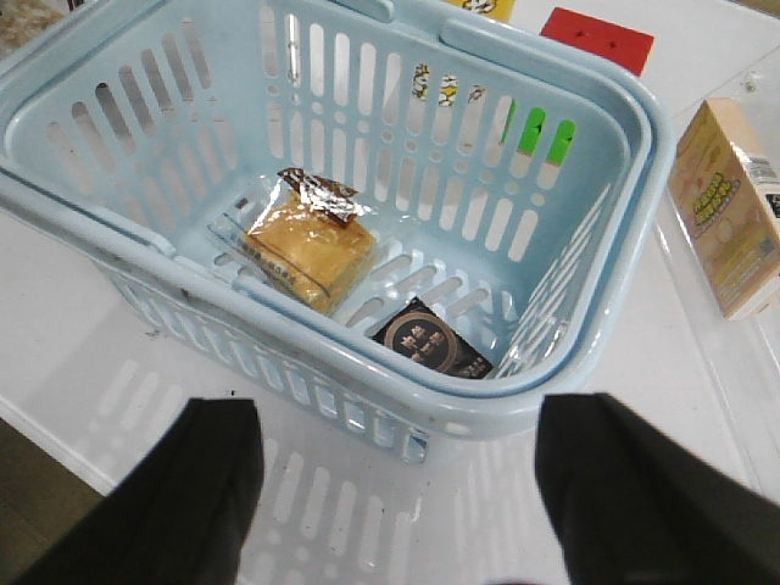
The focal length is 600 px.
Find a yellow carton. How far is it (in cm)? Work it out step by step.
Position in the image: (724, 185)
Opposite edges: (693, 119), (773, 297)
Size in the image = sqrt((773 - 693)^2 + (297 - 119)^2) = 195 px
Real size ≈ 15.6 cm
Distance from the camera = focal length * real size / size in the image = 600 * 15.6 / 195 = 48.0 cm
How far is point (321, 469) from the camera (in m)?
0.39
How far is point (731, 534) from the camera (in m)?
0.07
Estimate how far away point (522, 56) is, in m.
0.34
